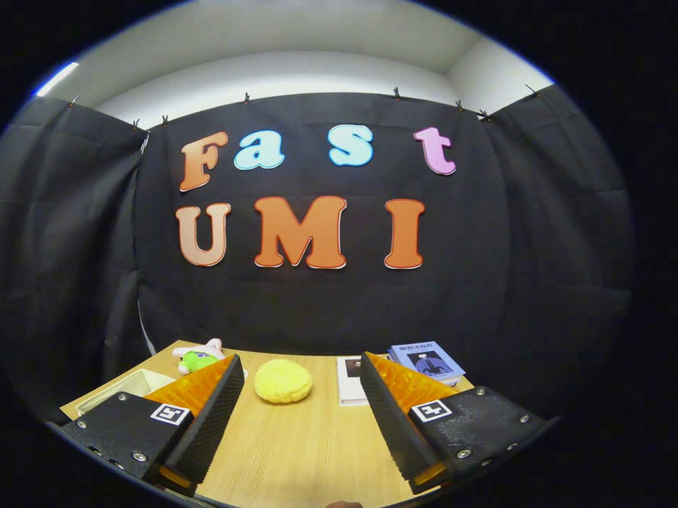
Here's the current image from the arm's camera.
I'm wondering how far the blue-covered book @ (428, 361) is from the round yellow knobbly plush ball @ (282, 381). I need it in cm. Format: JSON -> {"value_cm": 40.0}
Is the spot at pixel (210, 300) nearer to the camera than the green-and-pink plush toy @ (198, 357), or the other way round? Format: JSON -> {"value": "green-and-pink plush toy @ (198, 357)"}
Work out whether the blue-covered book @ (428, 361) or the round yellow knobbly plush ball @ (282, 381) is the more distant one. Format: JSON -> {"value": "blue-covered book"}
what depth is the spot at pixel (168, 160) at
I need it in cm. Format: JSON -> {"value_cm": 89.3}
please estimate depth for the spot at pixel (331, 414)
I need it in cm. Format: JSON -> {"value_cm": 44.7}
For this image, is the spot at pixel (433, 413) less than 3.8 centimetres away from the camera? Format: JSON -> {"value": false}
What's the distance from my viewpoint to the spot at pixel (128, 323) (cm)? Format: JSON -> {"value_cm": 77.1}
